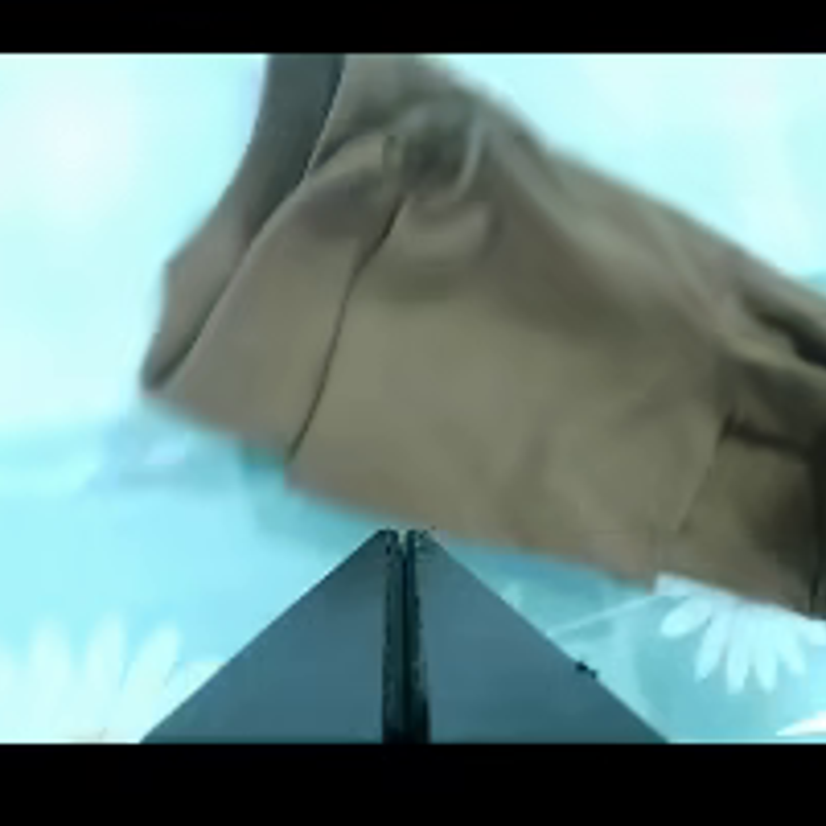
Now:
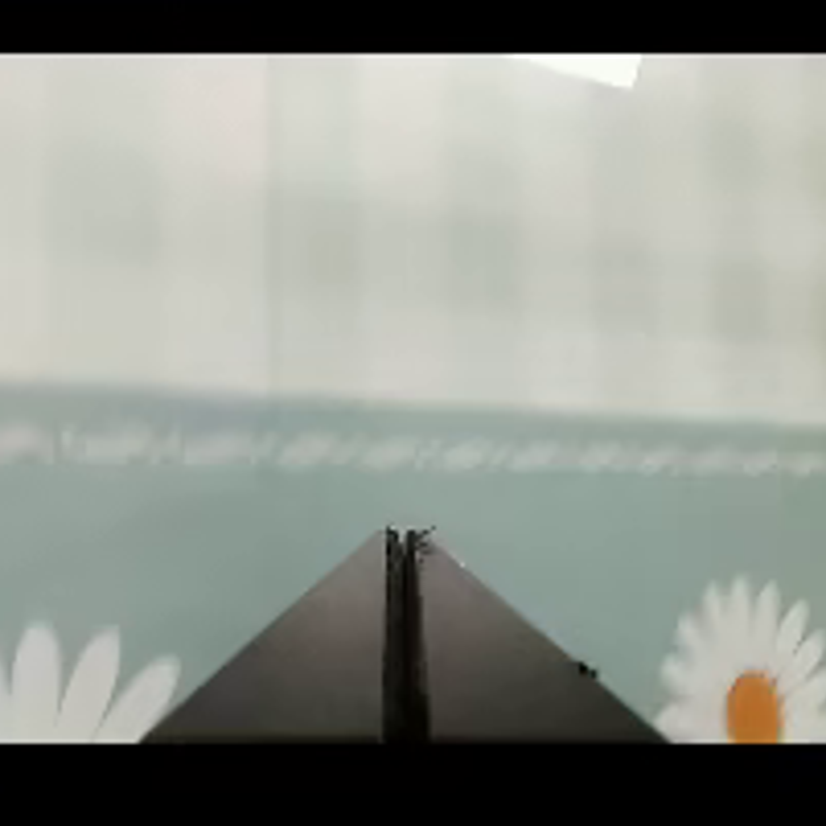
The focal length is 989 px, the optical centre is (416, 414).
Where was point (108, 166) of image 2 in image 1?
[22, 211]
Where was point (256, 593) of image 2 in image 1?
[244, 575]
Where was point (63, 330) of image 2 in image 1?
[15, 381]
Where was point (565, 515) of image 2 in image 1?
[537, 438]
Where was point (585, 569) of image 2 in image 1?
[563, 483]
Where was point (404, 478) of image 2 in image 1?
[370, 440]
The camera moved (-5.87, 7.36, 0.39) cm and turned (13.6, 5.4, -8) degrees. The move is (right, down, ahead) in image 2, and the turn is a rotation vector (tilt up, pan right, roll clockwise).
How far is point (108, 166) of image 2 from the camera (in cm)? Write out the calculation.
Same point in image 1: (22, 211)
Lens distortion: small
With the camera's turn undone = (22, 211) rotated by (-13.6, -5.4, 8) degrees = (-61, 385)
Disparity in y = 385 - 166 = 219 px
Pixels from centre = 385 - 414 = -29 px
Depth = (focal length * move down - pixels from centre * move ahead) / disparity = (989 * 7.36 - (-29) * 0.39) / 219 = (7279.04 - (-11.31)) / 219 = 7290.35 / 219 = 33.3 cm
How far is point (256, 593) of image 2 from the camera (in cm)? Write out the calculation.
Same point in image 1: (244, 575)
Lens distortion: small
With the camera's turn undone = (244, 575) rotated by (-13.6, -5.4, 8) degrees = (90, 801)
Disparity in y = 801 - 593 = 208 px
Pixels from centre = 801 - 414 = 387 px
Depth = (focal length * move down - pixels from centre * move ahead) / disparity = (989 * 7.36 - 387 * 0.39) / 208 = (7279.04 - 150.93) / 208 = 7128.11 / 208 = 34.3 cm
